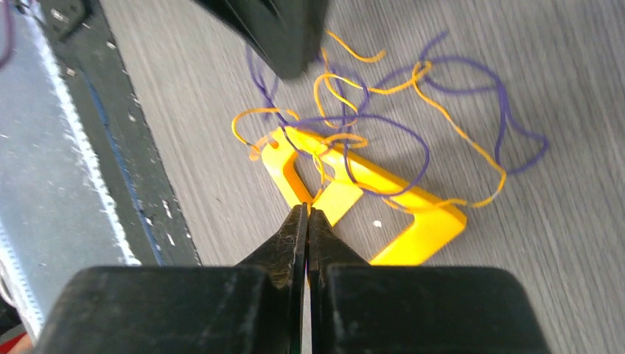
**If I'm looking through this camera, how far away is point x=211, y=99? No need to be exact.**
Looks like 26 centimeters.

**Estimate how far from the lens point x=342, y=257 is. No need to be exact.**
Approximately 9 centimeters.

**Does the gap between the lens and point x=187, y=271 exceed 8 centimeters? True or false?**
False

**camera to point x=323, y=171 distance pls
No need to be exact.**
Approximately 22 centimeters.

